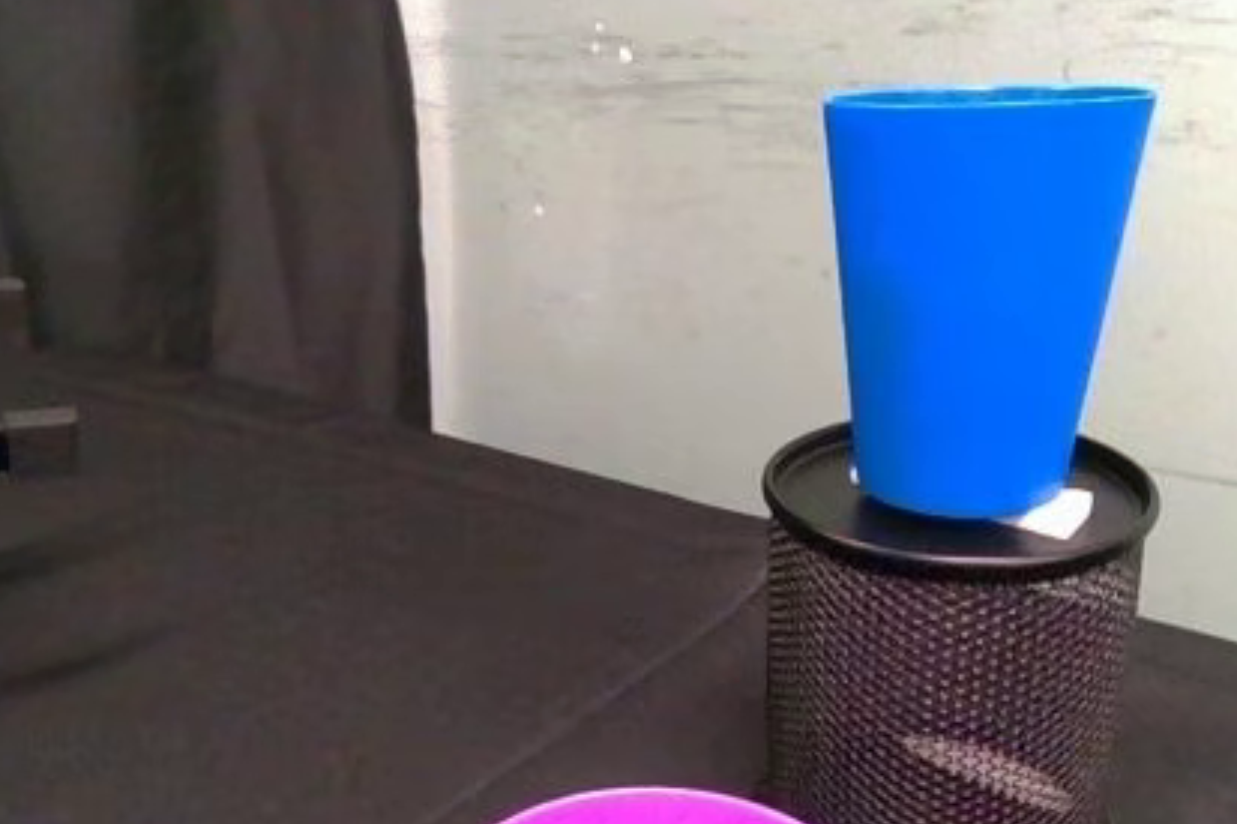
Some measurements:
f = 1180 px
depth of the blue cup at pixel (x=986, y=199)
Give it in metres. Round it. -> I'd say 0.21 metres.
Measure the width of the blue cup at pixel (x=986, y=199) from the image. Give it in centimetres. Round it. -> I'd say 5 centimetres.
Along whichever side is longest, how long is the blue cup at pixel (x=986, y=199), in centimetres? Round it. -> close to 8 centimetres
